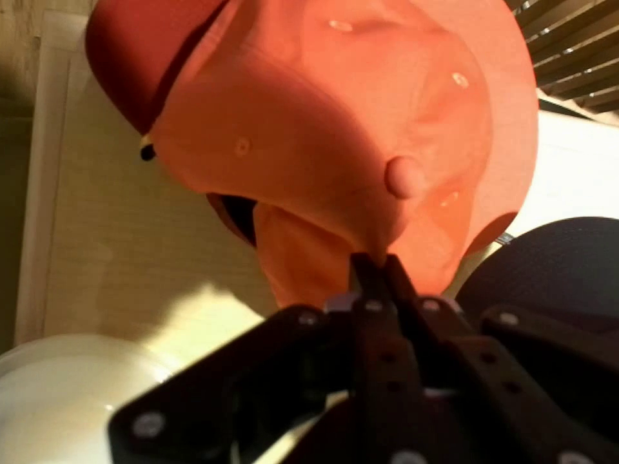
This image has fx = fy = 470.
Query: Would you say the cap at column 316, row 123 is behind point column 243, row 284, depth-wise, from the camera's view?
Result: no
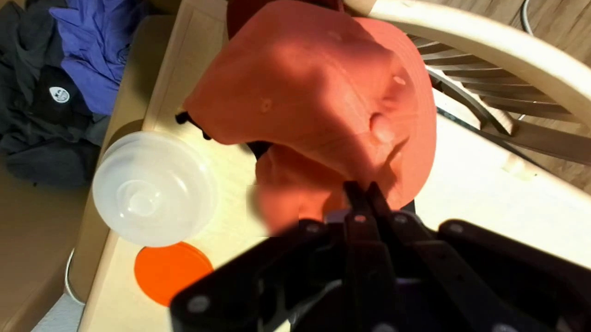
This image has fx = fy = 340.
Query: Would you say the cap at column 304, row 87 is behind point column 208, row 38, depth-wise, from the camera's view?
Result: no
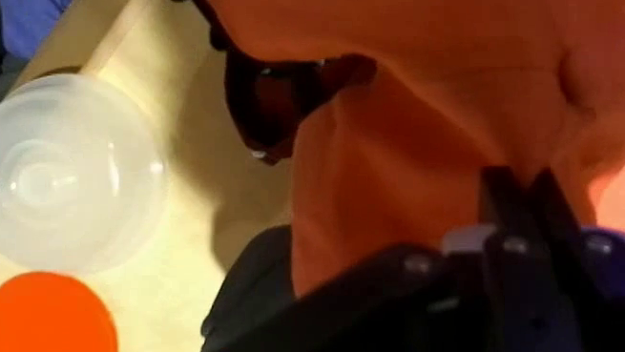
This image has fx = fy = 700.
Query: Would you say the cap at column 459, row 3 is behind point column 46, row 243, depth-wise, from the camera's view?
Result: no
